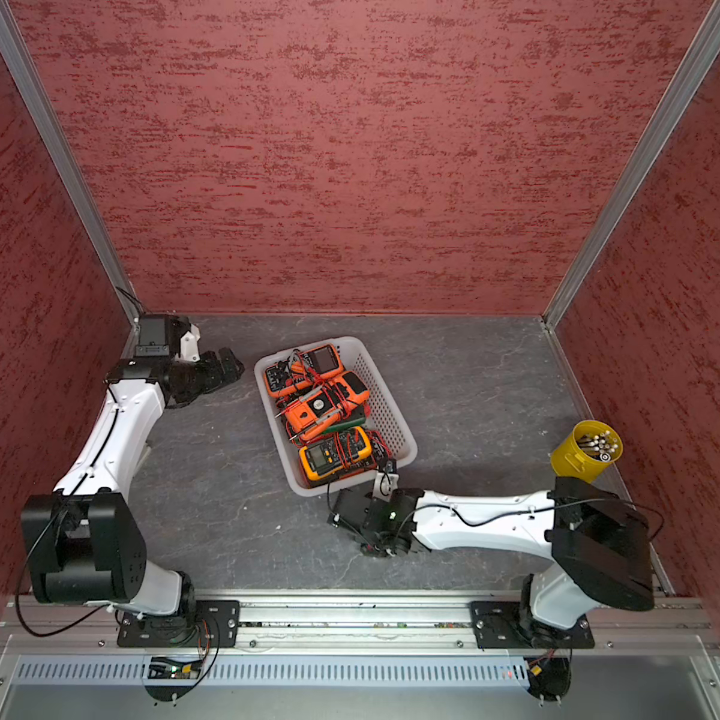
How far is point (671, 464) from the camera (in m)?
0.845
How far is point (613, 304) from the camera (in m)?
1.023
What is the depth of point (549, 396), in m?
1.070
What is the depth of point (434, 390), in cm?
107.8
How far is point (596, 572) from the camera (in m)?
0.428
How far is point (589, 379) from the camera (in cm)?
110.9
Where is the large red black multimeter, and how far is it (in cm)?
(365, 449), 87.4 cm
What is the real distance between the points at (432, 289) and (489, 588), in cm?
73.4
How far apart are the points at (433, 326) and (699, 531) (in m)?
0.698
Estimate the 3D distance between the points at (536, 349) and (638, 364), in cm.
26.4
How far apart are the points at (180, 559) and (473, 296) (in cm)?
96.4
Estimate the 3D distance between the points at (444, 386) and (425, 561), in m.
0.424
